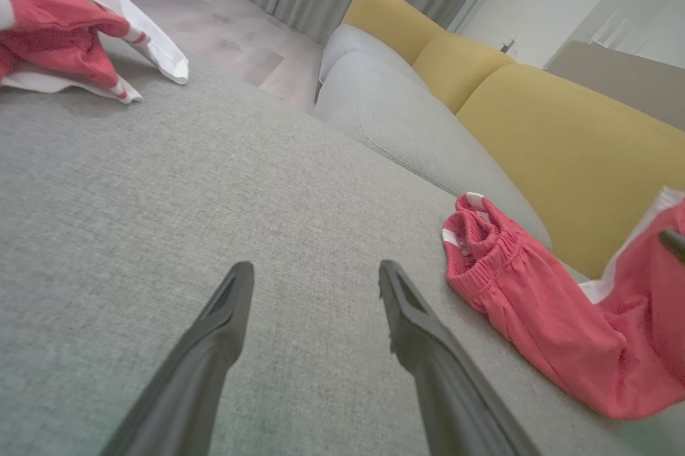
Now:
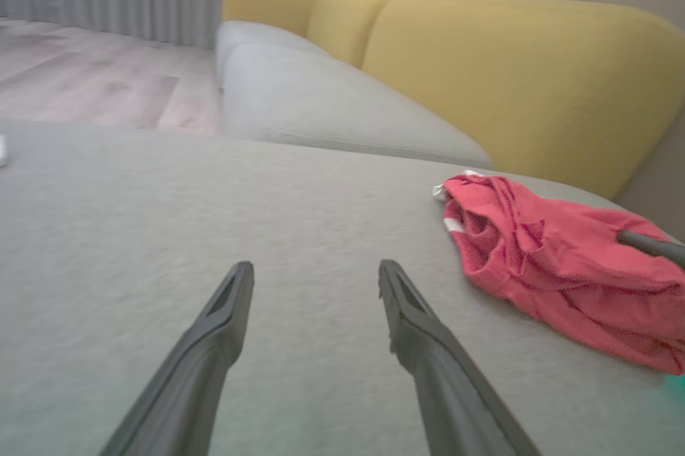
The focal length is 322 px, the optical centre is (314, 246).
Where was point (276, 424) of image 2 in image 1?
[372, 376]
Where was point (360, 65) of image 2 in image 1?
[455, 110]
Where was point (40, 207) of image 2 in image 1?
[213, 131]
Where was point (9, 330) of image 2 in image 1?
[193, 217]
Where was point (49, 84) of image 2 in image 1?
[173, 19]
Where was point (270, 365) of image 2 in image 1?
[373, 331]
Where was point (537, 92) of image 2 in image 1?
[621, 203]
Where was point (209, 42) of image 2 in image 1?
[320, 37]
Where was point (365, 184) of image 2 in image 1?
hidden
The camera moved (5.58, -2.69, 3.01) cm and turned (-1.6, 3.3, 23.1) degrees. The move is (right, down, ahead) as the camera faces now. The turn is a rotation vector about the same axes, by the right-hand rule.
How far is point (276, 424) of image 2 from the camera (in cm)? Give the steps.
Match in image 1: (372, 376)
Lens distortion: small
Corrected for the turn = (372, 376) rotated by (1.6, -3.3, -23.1) degrees = (396, 336)
Shift in x = 396 - 276 = 120 px
Pixels from centre = 396 - 314 = 82 px
Depth = (focal length · move right - pixels from centre · move ahead) / shift = (322 · 5.58 - 82 · 3.01) / 120 = (1796.76 - 246.82) / 120 = 1549.94 / 120 = 12.9 cm
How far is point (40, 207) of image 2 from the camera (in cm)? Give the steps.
Match in image 1: (213, 131)
Lens distortion: too large to triangulate
Depth ≈ 19.1 cm
